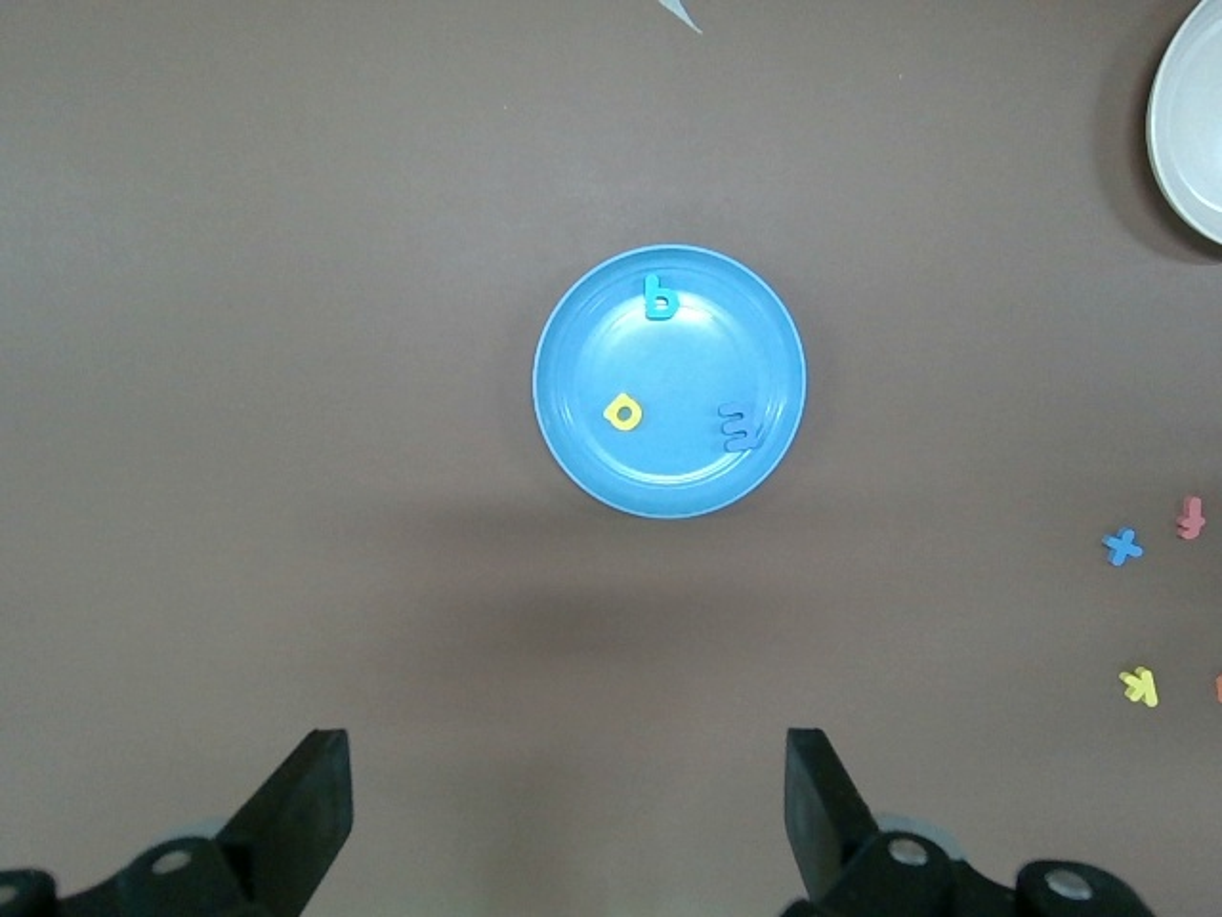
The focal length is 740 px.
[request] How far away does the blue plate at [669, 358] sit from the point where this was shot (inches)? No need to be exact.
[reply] 22
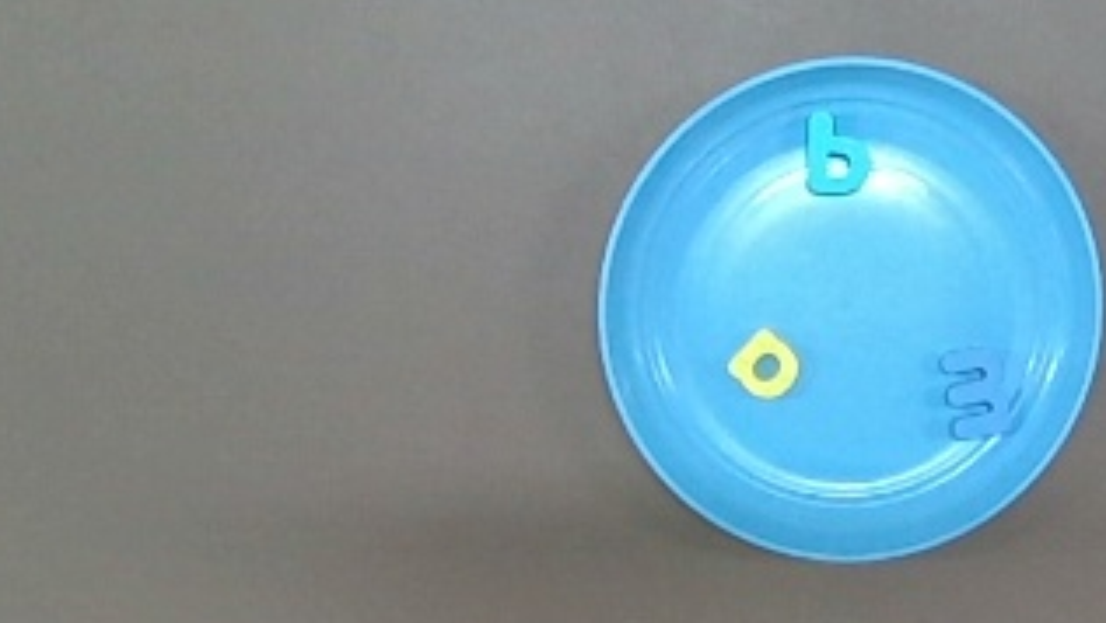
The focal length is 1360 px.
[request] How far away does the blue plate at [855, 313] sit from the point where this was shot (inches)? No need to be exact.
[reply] 22
